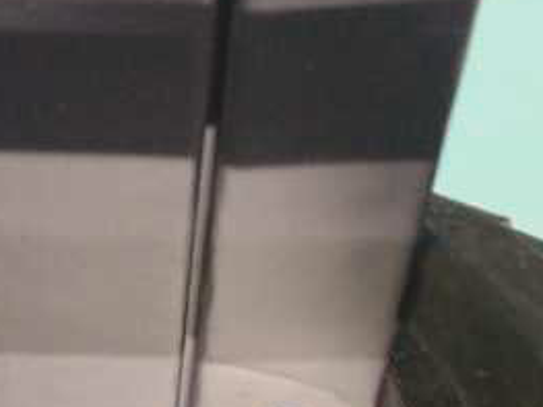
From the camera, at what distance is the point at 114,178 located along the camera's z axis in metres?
0.111

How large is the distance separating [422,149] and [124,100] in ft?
0.084

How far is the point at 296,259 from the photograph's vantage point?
4.78 inches

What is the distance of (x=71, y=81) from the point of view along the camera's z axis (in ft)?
0.338

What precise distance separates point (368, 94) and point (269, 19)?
0.011 metres

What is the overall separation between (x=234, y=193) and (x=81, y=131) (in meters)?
0.015

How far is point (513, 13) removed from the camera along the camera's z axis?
1.417ft

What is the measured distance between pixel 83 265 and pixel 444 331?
0.033 meters

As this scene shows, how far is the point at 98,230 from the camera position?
0.115m

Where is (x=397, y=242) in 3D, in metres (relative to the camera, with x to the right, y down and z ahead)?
(0.011, 0.003, 0.121)

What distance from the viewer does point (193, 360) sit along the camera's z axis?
132 mm

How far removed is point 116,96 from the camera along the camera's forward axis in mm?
105

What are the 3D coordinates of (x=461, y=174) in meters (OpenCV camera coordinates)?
(0.062, -0.010, 0.448)

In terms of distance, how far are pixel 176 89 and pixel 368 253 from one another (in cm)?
2.7

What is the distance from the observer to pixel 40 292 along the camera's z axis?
0.121m

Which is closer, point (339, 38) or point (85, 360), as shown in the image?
point (339, 38)

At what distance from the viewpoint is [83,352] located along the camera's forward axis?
12.9cm

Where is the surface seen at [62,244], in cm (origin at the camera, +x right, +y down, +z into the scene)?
(-1.8, 0.4, 11.6)

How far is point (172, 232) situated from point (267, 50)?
21mm

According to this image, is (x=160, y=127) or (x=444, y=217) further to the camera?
(x=444, y=217)
